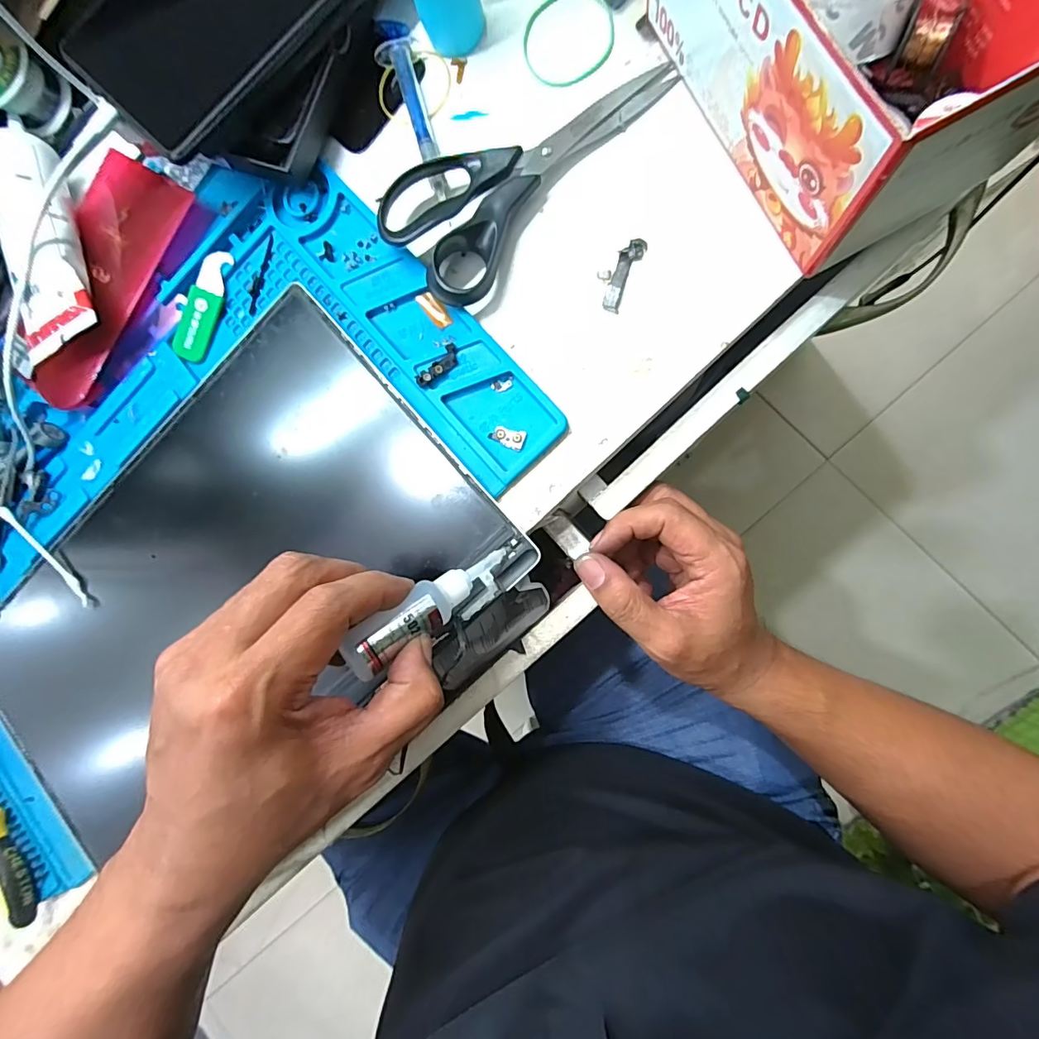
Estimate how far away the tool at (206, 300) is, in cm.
31.6
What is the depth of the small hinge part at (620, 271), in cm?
27.1
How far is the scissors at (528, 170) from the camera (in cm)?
27.5
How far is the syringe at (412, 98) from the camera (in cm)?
29.3
